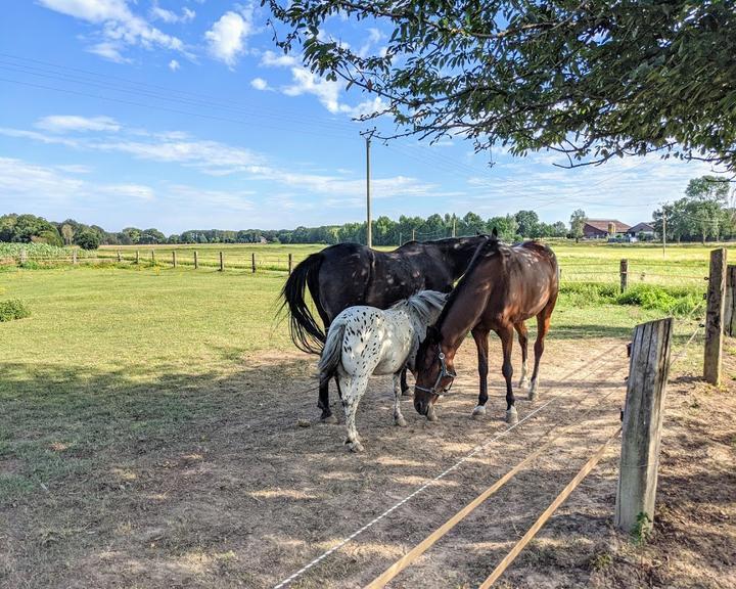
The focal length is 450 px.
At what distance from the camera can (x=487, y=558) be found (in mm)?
2514

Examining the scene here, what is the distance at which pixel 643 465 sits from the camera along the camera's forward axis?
2.53 meters

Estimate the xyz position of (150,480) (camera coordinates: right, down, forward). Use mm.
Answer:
(-1722, 1471, 3541)

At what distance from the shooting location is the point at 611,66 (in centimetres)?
289

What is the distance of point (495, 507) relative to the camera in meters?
3.08

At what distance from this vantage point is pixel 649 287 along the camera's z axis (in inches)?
556

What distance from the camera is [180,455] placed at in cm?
400

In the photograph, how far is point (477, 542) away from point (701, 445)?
264cm

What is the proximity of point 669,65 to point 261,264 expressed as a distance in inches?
1186

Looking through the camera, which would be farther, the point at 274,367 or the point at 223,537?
the point at 274,367

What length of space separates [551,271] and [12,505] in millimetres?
5892

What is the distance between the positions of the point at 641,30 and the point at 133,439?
526cm

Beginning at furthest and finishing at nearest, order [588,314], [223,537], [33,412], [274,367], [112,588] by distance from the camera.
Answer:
[588,314] → [274,367] → [33,412] → [223,537] → [112,588]

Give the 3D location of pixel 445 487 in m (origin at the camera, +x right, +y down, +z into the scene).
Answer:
(0.58, 1.46, 3.38)

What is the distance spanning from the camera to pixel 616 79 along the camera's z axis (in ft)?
9.43

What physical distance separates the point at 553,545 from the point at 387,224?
2651 inches

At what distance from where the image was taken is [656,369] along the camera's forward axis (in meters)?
2.45

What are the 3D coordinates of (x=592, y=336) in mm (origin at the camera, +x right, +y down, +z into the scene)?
(4572, 864, 9102)

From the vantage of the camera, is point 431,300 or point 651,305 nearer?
point 431,300

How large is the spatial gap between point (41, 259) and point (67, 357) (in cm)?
2935

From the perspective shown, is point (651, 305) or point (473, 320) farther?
point (651, 305)

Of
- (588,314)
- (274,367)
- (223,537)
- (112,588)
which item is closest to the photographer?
(112,588)

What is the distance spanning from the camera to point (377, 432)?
4.50m
